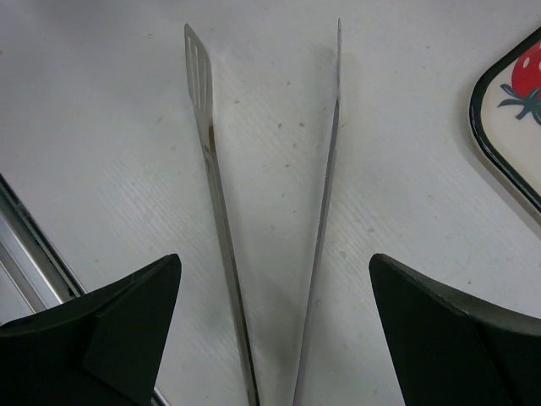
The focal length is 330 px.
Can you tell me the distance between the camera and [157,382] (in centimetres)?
21.2

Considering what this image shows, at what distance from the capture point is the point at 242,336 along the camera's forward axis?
21.6 cm

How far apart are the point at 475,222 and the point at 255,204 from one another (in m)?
0.150

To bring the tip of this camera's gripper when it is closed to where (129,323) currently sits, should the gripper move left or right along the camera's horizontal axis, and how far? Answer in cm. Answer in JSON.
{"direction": "left", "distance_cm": 4.2}

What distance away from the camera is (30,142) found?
24.0 cm

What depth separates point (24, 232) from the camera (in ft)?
0.748

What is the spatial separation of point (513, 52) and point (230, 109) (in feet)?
0.656

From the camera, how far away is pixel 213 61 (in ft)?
0.809

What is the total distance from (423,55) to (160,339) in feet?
0.829

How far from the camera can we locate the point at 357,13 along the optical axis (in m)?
0.250

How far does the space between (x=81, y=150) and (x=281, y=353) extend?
200 millimetres

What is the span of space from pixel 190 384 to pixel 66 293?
0.339 ft

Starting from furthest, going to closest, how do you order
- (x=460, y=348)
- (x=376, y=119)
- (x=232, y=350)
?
1. (x=376, y=119)
2. (x=232, y=350)
3. (x=460, y=348)

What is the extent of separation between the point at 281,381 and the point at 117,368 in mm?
146

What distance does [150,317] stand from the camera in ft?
0.369

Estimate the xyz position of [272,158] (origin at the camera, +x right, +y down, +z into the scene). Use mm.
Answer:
(-3, -35, 234)

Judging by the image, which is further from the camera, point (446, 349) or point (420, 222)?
point (420, 222)

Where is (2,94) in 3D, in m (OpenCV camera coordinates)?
(-0.206, -0.085, 0.246)

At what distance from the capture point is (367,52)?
0.245 meters

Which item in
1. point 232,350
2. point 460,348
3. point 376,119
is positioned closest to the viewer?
point 460,348

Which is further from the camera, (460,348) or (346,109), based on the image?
(346,109)

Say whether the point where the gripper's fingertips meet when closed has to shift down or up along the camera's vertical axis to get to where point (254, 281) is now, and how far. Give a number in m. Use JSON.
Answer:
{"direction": "down", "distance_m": 0.031}

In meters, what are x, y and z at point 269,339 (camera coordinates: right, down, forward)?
(-0.005, 0.085, 0.215)

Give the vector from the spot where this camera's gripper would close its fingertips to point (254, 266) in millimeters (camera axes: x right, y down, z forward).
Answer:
(-14, 21, 73)

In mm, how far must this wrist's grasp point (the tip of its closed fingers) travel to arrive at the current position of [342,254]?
87

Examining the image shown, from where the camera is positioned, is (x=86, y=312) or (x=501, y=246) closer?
(x=86, y=312)

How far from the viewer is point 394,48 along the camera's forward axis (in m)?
0.245
